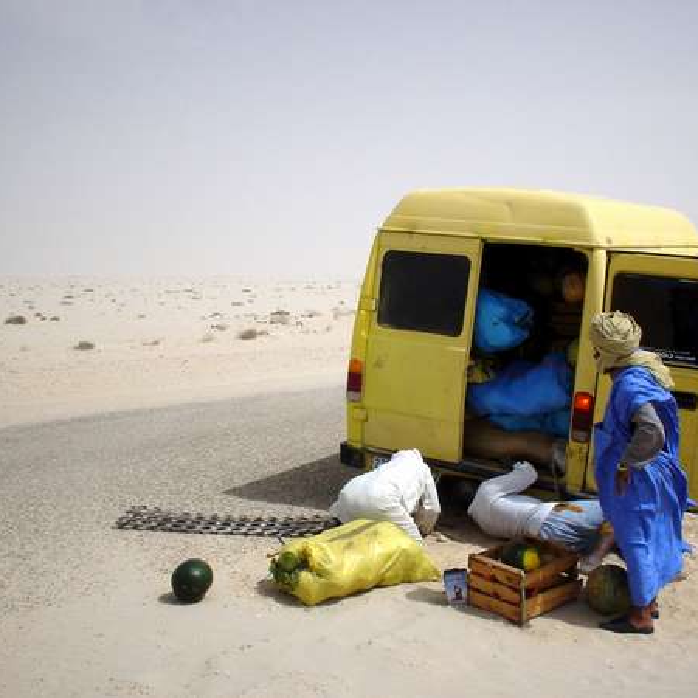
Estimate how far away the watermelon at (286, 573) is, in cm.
551.2
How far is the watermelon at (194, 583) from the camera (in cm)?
545.7
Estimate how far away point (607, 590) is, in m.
5.469
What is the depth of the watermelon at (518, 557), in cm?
560.5
